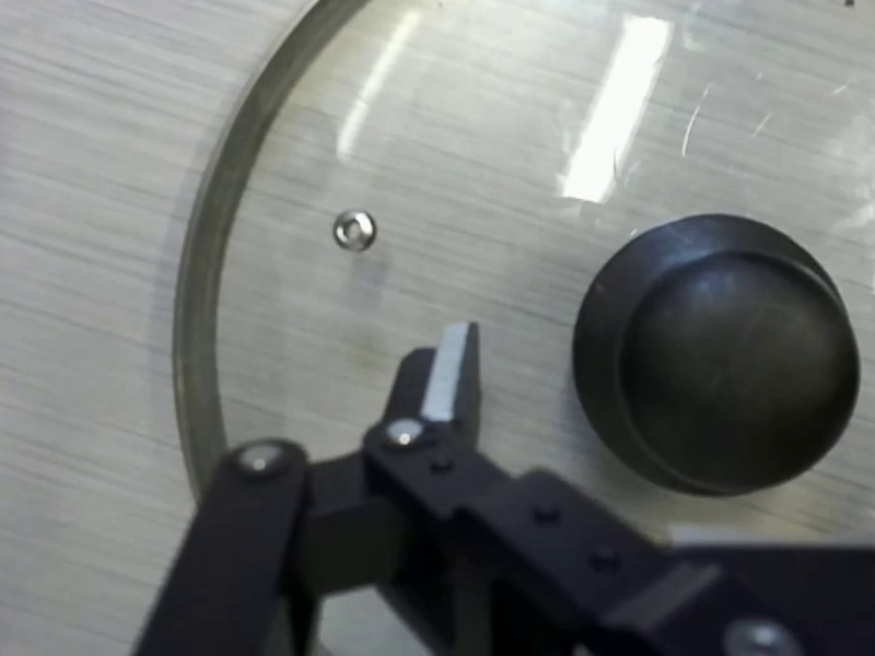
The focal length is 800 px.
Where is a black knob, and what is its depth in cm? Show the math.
Position in the image: (713, 351)
Edge pixels: (667, 225), (759, 487)
Apparent span = sqrt((759 - 667)**2 + (487 - 225)**2) = 278 px
Physical span ~ 5.6 cm
Depth = focal length * physical span / apparent span = 800 * 5.6 / 278 = 16.1 cm
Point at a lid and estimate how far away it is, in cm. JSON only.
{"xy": [626, 50], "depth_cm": 21.1}
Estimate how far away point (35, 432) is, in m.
0.212
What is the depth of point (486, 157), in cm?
20.6
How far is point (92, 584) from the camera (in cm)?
21.0
